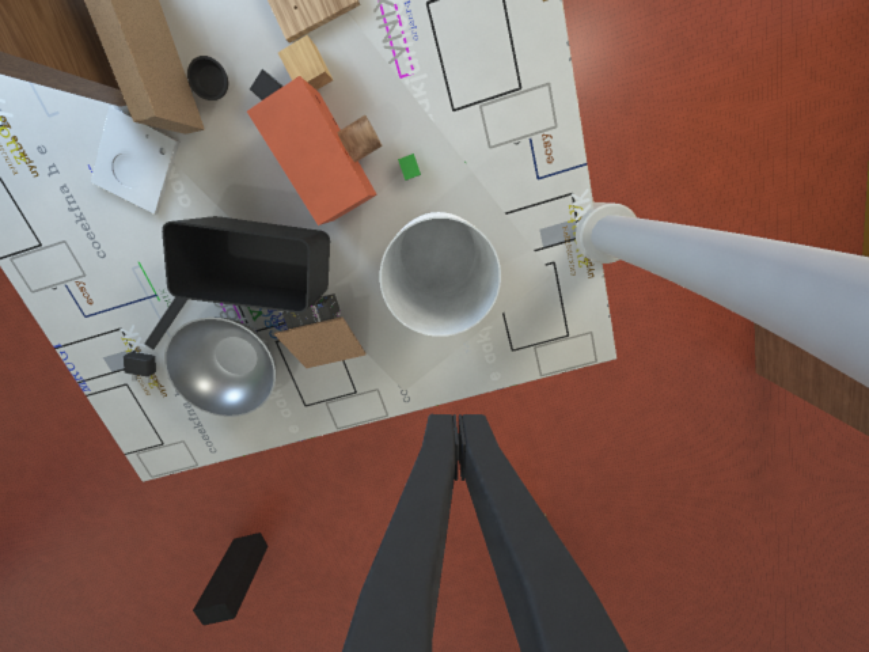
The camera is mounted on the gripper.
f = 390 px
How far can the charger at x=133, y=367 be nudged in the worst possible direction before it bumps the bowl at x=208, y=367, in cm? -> Around 6.1 cm
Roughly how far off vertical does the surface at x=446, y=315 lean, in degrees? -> Around 1 degree
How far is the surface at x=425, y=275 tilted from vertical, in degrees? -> Around 90 degrees
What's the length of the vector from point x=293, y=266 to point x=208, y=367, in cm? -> Around 24.1 cm
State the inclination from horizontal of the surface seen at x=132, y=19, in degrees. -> Around 90 degrees
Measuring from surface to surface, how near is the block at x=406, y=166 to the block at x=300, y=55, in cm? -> Around 13.5 cm
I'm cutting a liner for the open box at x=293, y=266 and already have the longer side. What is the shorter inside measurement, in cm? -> Around 9.7 cm
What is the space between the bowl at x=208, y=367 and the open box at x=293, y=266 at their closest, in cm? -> Around 4.2 cm
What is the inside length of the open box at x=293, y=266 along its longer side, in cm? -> Around 18.4 cm
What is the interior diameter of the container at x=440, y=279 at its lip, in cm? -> Around 12.9 cm
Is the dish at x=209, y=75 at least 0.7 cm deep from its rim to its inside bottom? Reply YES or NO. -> YES
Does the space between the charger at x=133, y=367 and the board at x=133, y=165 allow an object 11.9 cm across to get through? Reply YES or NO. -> YES
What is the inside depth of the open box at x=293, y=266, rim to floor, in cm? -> Around 10.5 cm
